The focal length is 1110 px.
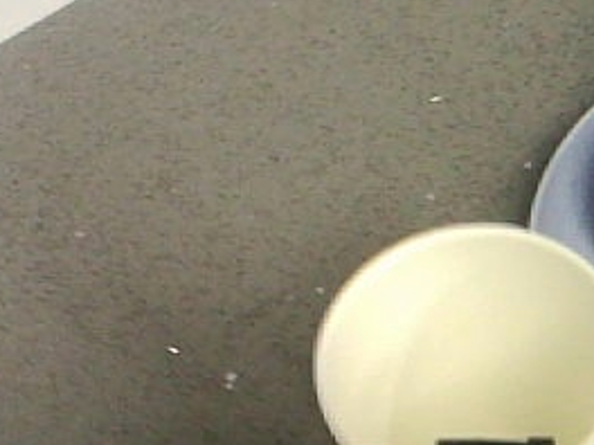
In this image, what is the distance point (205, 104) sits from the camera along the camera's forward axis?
1.885 feet

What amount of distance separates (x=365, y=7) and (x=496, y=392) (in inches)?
11.88

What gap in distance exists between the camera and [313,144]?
21.23 inches

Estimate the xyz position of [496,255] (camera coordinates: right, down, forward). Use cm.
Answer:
(6.2, 1.0, 34.1)

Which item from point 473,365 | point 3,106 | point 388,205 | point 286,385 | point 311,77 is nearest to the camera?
point 473,365

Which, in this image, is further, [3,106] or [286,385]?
[3,106]

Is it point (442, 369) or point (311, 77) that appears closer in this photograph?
point (442, 369)

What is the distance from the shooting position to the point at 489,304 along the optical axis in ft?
1.144

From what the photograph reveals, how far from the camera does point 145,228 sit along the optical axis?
53.6 centimetres

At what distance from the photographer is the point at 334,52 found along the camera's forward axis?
57.4cm

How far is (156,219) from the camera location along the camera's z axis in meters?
0.537

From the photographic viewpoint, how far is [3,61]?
0.632m

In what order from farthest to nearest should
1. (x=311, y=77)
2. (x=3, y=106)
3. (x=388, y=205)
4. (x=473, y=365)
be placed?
(x=3, y=106)
(x=311, y=77)
(x=388, y=205)
(x=473, y=365)

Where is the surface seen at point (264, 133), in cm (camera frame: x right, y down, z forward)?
(-1.6, -4.3, 55.3)

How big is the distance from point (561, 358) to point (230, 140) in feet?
0.885

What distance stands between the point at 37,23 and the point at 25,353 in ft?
0.716

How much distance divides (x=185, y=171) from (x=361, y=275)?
22.6 centimetres

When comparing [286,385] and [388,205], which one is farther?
[388,205]

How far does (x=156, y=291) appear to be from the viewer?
20.17 inches

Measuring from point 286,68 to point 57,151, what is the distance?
0.406ft

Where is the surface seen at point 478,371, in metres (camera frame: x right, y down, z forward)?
(0.057, 0.047, 0.344)

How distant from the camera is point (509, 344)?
0.342 m

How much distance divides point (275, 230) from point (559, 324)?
208mm
